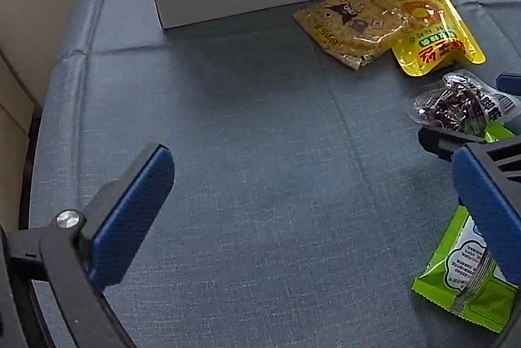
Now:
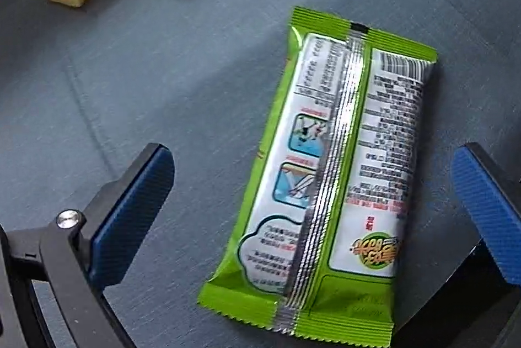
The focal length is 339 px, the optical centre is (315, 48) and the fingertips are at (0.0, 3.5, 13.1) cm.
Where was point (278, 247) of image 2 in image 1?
[470, 259]
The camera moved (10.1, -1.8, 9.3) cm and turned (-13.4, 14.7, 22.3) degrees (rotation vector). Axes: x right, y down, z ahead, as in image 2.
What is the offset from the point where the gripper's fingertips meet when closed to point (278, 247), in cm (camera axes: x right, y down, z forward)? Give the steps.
In image 1: (470, 259)
Lens distortion: too large to triangulate
Depth ≈ 11.4 cm
Right of the camera ≈ -1.4 cm
Down from the camera ≈ 7.7 cm
From the fingertips = (right, down, depth) - fingertips = (-1.4, 7.7, 11.4) - (0.0, 3.5, 13.1) = (-1.4, 4.2, -1.7) cm
Would closing now pinch that exact spot? no
